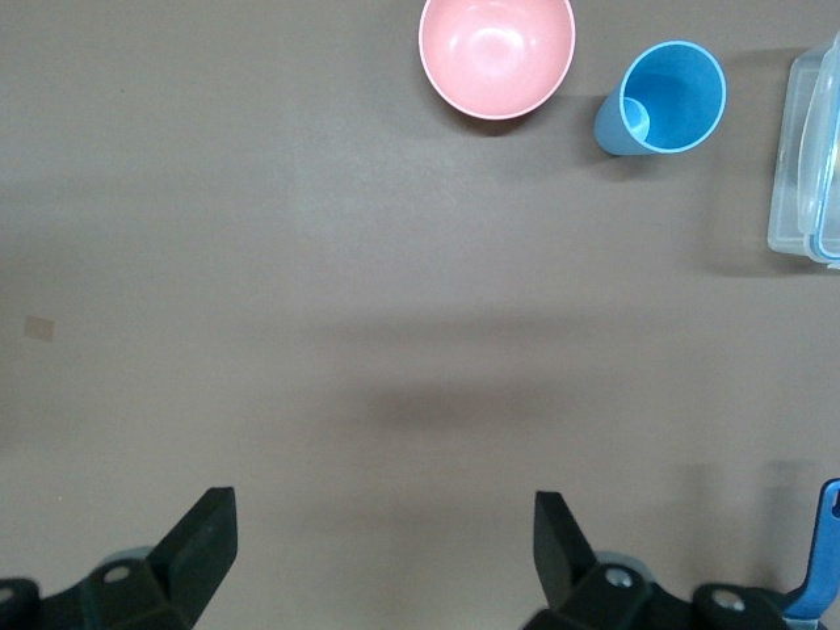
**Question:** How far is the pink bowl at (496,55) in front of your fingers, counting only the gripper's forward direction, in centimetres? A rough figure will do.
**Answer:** 34 cm

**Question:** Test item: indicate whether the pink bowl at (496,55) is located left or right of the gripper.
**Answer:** right

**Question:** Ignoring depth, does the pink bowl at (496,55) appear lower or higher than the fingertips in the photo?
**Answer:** higher

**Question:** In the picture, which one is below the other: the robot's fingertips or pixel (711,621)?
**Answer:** pixel (711,621)

